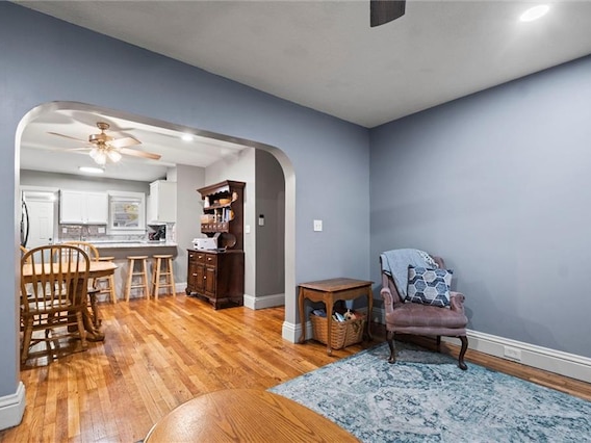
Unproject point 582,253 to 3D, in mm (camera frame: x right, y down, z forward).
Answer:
(2276, 252, 2410)

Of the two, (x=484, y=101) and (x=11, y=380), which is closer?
(x=11, y=380)

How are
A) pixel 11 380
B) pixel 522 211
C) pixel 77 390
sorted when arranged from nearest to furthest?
pixel 11 380 → pixel 77 390 → pixel 522 211

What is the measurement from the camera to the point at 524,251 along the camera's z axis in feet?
8.85

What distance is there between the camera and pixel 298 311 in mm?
3169

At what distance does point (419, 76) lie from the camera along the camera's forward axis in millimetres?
2693

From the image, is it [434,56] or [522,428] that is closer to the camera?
[522,428]

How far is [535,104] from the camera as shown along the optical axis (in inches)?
105

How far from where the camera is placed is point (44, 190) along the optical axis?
6396 mm

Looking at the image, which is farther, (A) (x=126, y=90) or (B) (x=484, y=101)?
(B) (x=484, y=101)

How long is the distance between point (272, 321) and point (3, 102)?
3.29m

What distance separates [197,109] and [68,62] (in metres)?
0.88

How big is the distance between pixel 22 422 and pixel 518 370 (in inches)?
141

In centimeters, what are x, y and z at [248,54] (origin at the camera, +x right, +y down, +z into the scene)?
(-37, -131, 233)

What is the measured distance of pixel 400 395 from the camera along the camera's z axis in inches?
83.3

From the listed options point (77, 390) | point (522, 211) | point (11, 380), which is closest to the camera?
point (11, 380)

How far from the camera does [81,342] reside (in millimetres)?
2901

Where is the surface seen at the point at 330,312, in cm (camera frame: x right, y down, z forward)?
(33, 87, 284)

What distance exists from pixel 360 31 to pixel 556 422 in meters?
2.80

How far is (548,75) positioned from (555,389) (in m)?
2.52

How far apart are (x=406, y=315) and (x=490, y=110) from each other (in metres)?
2.14

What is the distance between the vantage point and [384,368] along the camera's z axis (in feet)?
8.30

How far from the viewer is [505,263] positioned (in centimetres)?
281
